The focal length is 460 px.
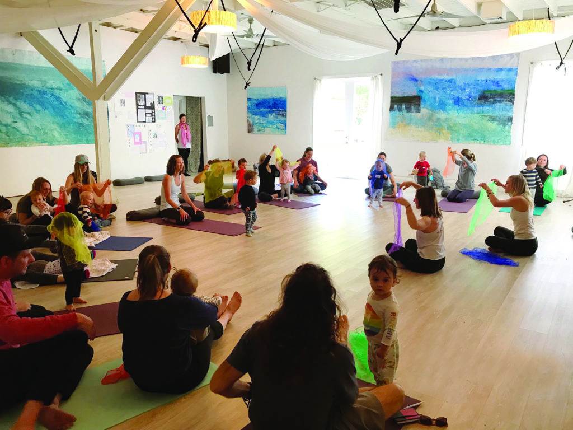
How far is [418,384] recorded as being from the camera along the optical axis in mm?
2619

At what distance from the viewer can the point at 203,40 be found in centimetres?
1147

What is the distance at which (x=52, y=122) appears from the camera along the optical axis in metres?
9.09

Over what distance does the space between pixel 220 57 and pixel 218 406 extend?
11.9m

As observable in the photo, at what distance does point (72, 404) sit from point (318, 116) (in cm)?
1034

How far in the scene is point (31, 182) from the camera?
29.3 ft

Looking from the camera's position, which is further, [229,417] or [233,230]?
[233,230]

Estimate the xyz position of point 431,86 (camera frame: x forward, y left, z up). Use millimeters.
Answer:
(9961, -3172, 2806)

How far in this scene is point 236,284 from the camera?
4.15m

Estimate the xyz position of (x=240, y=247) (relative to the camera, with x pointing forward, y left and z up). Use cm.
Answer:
(541, 55, -38)

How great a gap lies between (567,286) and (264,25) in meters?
4.60

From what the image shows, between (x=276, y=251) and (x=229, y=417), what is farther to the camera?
(x=276, y=251)

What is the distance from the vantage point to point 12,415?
226 centimetres

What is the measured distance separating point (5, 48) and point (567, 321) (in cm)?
944

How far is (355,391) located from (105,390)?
1.61 meters

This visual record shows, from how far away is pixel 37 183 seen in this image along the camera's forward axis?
5129 mm

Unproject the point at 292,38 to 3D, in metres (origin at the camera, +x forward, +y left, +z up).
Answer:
(6.23, -0.09, 2.41)

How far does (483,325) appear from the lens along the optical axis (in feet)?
11.1

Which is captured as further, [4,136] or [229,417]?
[4,136]

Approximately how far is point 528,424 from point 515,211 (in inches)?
130

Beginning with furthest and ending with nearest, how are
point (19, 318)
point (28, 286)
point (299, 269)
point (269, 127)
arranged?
point (269, 127)
point (28, 286)
point (19, 318)
point (299, 269)

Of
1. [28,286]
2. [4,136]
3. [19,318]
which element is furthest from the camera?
[4,136]

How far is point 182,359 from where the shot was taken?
2387 millimetres
